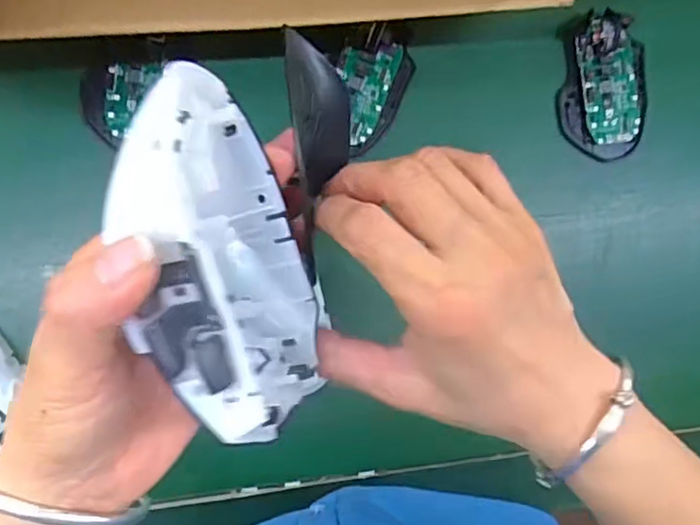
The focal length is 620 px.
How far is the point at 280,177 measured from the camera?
22.2 centimetres

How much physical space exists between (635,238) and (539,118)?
0.128 metres

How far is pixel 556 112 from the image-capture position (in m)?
0.509

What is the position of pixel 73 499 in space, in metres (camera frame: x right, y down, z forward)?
(-0.096, 0.082, 0.214)

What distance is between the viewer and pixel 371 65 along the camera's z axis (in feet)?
1.574

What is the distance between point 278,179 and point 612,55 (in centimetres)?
39.1

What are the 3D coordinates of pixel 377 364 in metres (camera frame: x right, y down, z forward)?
(0.011, 0.039, 0.240)

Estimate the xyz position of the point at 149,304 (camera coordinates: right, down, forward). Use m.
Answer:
(-0.058, 0.012, 0.180)

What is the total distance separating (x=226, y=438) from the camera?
0.184 meters

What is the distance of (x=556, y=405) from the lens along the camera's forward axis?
23.8cm

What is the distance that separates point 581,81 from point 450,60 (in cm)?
10.8

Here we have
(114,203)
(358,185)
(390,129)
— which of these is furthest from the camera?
(390,129)

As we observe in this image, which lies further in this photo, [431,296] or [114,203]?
[431,296]

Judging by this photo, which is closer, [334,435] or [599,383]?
[599,383]

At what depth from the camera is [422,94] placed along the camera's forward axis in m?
0.498

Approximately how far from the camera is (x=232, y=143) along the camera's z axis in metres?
0.212

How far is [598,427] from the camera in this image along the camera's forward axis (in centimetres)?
24.1

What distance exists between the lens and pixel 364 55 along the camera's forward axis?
18.78 inches

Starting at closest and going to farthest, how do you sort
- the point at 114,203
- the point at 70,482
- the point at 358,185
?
1. the point at 114,203
2. the point at 70,482
3. the point at 358,185

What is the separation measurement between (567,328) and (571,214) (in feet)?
0.967

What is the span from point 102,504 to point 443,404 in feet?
0.421

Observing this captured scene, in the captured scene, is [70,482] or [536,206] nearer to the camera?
[70,482]

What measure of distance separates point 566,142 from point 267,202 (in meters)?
0.361
